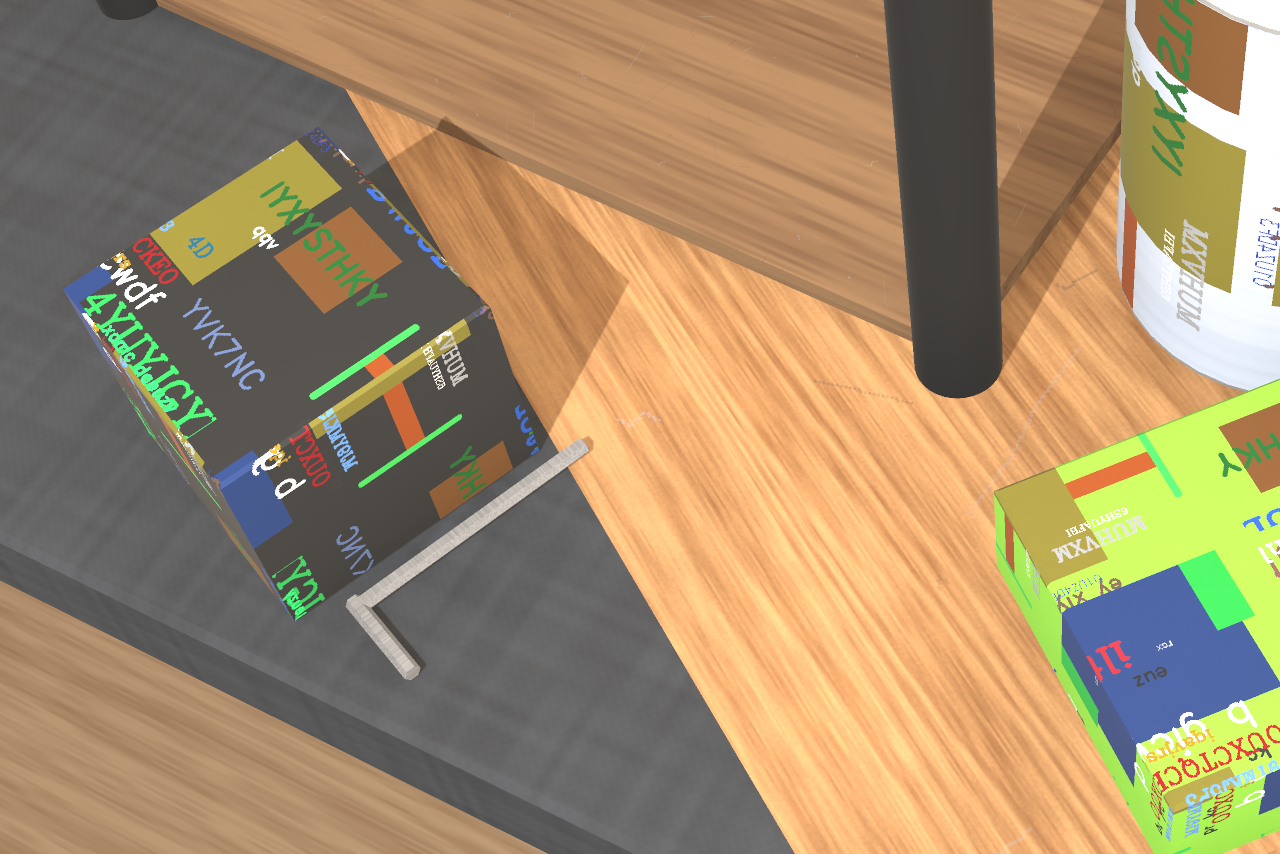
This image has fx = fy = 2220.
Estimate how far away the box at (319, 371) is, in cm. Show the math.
True size ≈ 8.1 cm
Edge pixels: (201, 201), (428, 526)
Apparent size = √((428 − 201)² + (526 − 201)²) = 396 px
Depth = focal length × true size ÷ apparent size = 2220 × 8.1 ÷ 396 = 45.4 cm
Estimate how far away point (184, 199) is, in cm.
52.4
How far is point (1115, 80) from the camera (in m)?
0.49
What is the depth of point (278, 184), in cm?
45.2
